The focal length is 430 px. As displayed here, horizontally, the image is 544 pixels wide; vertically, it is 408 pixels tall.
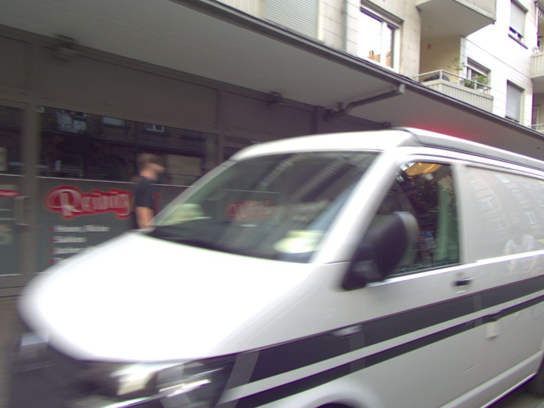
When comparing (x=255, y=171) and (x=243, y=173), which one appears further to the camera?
(x=243, y=173)

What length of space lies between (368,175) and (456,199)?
2.57ft

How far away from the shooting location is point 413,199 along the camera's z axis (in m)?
2.42

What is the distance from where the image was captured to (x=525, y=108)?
15712 millimetres

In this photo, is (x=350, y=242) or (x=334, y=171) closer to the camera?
(x=334, y=171)

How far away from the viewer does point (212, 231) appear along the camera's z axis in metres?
2.19

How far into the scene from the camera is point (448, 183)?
2.62 metres

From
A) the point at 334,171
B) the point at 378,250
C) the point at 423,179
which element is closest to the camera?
the point at 334,171

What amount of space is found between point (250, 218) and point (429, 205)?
41.0 inches

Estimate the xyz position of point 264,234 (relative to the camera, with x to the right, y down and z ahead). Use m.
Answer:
(-0.03, 0.14, 2.00)

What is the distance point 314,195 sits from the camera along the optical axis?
2052mm

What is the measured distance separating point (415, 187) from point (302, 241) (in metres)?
1.47

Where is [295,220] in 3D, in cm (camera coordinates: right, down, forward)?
(12, 8, 207)

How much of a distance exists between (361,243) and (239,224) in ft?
2.91

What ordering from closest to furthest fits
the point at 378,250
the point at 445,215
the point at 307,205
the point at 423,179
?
the point at 307,205, the point at 423,179, the point at 445,215, the point at 378,250

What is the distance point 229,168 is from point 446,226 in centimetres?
147

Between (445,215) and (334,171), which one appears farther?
(445,215)

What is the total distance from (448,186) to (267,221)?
3.94 feet

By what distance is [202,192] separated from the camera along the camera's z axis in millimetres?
3080

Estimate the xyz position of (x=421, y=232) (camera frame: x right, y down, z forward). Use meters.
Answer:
(0.95, 0.18, 2.71)

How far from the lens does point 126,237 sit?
2.57 meters

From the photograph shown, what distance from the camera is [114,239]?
261 cm

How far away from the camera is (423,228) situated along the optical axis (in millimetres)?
2622
